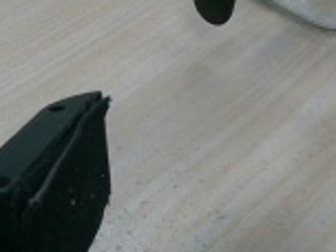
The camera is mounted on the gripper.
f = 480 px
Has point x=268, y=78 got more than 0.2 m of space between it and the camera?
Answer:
No
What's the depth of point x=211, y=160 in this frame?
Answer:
0.152 m
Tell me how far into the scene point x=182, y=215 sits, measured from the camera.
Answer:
0.143 m
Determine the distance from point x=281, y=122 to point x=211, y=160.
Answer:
0.028 m
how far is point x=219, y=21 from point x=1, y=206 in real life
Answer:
0.105 m
